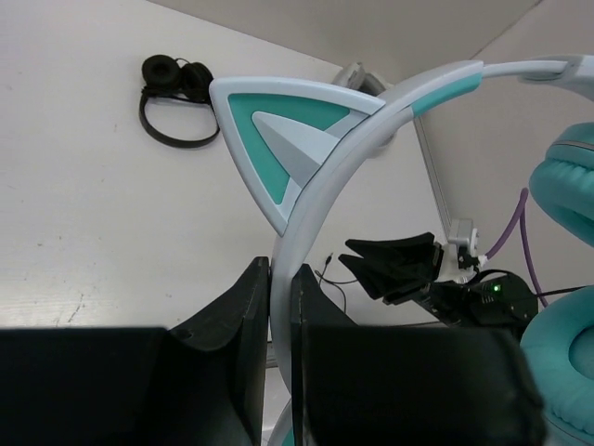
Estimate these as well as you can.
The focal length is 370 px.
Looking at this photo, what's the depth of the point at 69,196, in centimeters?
around 54.5 centimeters
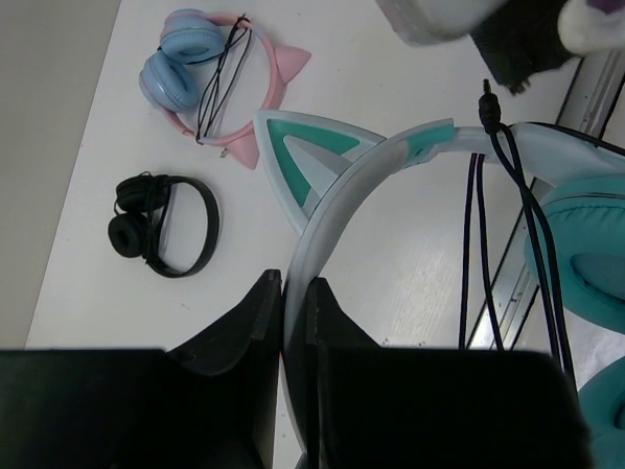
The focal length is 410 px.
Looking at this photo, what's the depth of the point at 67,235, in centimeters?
around 71.9 centimeters
